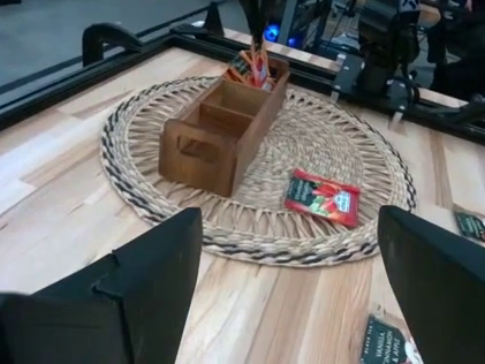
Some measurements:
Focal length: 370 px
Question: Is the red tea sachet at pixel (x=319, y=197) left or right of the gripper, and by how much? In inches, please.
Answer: right 2.0 inches

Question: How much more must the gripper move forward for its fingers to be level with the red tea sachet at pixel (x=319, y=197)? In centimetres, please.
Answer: 25.8 centimetres

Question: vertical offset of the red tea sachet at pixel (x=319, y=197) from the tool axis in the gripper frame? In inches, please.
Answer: down 4.5 inches

